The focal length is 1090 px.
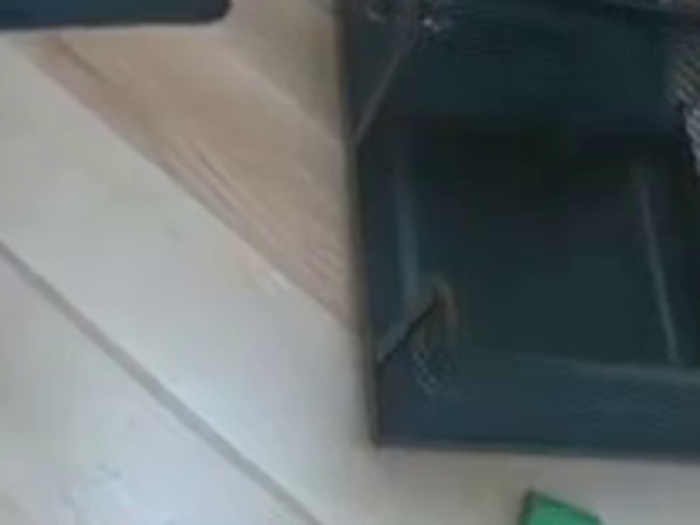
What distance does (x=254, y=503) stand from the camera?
0.797 feet

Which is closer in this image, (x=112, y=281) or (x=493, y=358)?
(x=493, y=358)

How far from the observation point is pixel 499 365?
0.227 metres

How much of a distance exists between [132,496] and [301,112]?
4.67 inches

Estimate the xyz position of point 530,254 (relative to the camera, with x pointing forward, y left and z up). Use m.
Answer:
(0.298, -0.048, 0.001)

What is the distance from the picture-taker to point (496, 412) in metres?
0.246

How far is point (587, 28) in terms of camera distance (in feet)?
0.943

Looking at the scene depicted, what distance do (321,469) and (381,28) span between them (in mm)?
116

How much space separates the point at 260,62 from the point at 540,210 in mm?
87

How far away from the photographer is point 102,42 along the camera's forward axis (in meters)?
0.295

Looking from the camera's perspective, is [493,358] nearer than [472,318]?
Yes

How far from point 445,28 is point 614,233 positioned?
0.079m

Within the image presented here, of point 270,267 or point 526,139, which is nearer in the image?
point 270,267

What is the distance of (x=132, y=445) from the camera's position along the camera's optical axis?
0.241 m

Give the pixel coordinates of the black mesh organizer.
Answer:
[604, 294]

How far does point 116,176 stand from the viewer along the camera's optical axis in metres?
0.276

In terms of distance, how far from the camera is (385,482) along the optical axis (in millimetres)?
255

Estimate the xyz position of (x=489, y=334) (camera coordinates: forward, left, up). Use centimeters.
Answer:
(28.1, -3.5, -1.9)
